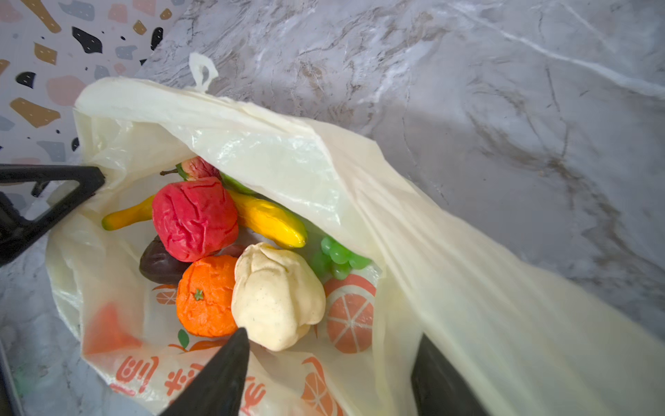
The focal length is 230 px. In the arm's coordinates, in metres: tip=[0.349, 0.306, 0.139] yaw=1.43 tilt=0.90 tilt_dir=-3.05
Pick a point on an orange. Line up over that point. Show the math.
Orange: pixel (205, 295)
Spot straight below the gripper: (367, 327)
Offset right in the picture ≈ -0.129 m
Offset up in the picture ≈ 0.022 m
Picture right, in the arm's axes = (cos(yaw), sin(yaw)) = (cos(1.43), sin(1.43)) = (0.140, 0.990)
Picture up, in the arm's axes = (-sin(yaw), cos(yaw)) = (-0.990, 0.140)
Move = offset right · picture right + offset up · picture up = -0.129 · (0.140, 0.990) + 0.022 · (-0.990, 0.140) = (-0.040, -0.125) m
Target = tip + move = (0.349, 0.306) + (-0.040, -0.125) = (0.309, 0.181) m
Length of the move = √((-0.040)² + (-0.125)²) = 0.131 m
Already lined up (within 0.02 m)? 0.131 ≥ 0.02, so no
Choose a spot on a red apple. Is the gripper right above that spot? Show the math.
Red apple: pixel (194, 219)
Spot straight below the gripper: (367, 327)
Offset right in the picture ≈ -0.125 m
Offset up in the picture ≈ 0.074 m
Picture right, in the arm's axes = (cos(yaw), sin(yaw)) = (cos(1.43), sin(1.43)) = (0.140, 0.990)
Picture up, in the arm's axes = (-sin(yaw), cos(yaw)) = (-0.990, 0.140)
Move = offset right · picture right + offset up · picture up = -0.125 · (0.140, 0.990) + 0.074 · (-0.990, 0.140) = (-0.091, -0.113) m
Target = tip + move = (0.349, 0.306) + (-0.091, -0.113) = (0.258, 0.193) m
Length of the move = √((-0.091)² + (-0.113)²) = 0.145 m
Lined up (within 0.02 m)? 0.145 ≥ 0.02, so no
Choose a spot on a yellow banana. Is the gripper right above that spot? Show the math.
Yellow banana: pixel (269, 219)
Spot straight below the gripper: (367, 327)
Offset right in the picture ≈ -0.078 m
Offset up in the picture ≈ 0.083 m
Picture right, in the arm's axes = (cos(yaw), sin(yaw)) = (cos(1.43), sin(1.43)) = (0.140, 0.990)
Picture up, in the arm's axes = (-sin(yaw), cos(yaw)) = (-0.990, 0.140)
Move = offset right · picture right + offset up · picture up = -0.078 · (0.140, 0.990) + 0.083 · (-0.990, 0.140) = (-0.093, -0.066) m
Target = tip + move = (0.349, 0.306) + (-0.093, -0.066) = (0.256, 0.240) m
Length of the move = √((-0.093)² + (-0.066)²) = 0.114 m
Lined up (within 0.02 m)? 0.114 ≥ 0.02, so no
